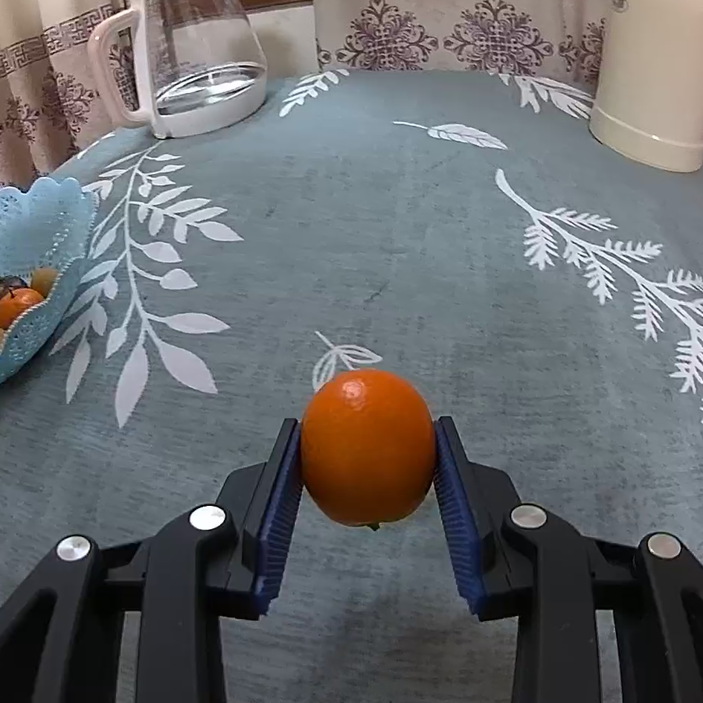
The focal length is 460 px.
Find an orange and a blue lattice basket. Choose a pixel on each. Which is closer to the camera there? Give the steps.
Orange: at (365, 428), depth ~ 10.2 cm
Blue lattice basket: at (10, 233), depth ~ 28.4 cm
Comparison: 10.2 < 28.4
Closer: orange
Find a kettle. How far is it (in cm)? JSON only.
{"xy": [200, 66], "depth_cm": 44.1}
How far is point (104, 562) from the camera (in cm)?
6.3
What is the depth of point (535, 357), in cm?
20.4
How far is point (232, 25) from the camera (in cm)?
42.0
